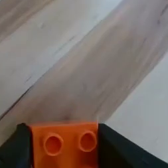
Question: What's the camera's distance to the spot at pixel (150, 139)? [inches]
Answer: approximately 4.9 in

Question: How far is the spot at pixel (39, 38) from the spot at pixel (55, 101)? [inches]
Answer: approximately 1.2 in

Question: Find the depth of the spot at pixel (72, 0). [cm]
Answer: approximately 11.2 cm

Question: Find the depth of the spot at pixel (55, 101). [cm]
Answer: approximately 10.5 cm

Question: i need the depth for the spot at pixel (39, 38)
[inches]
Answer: approximately 4.1 in

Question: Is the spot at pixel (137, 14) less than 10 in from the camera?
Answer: yep

